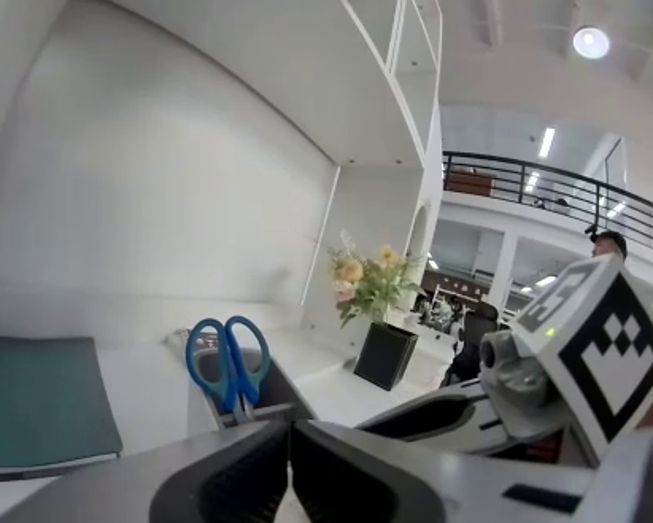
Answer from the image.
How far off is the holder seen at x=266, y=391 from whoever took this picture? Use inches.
The holder seen at x=266, y=391 sits about 8.6 inches away.
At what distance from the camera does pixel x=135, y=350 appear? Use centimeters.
27.8 centimeters, roughly.
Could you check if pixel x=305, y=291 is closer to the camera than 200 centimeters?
Yes
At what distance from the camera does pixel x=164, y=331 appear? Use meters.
About 0.340 meters from the camera.
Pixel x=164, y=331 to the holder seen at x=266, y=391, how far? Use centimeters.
That's roughly 24.7 centimeters.
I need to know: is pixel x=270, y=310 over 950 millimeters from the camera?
No
